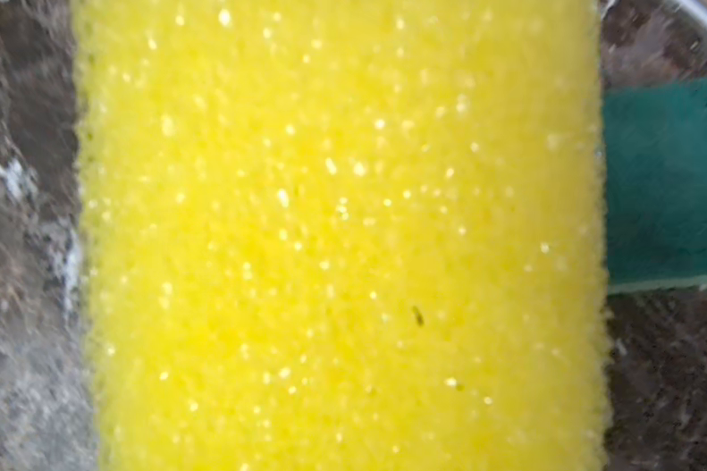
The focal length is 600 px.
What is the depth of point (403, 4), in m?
0.078
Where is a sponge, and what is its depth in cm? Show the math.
Position in the image: (339, 247)
Edge pixels: (89, 360), (606, 342)
Size in pixels = √((606 - 89)² + (360 - 342)²) = 517 px
Real size ≈ 7.3 cm
Distance from the camera = focal length · real size / size in pixels = 600 · 7.3 / 517 = 8.5 cm
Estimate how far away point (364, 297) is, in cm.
7.9
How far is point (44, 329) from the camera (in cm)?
23.9
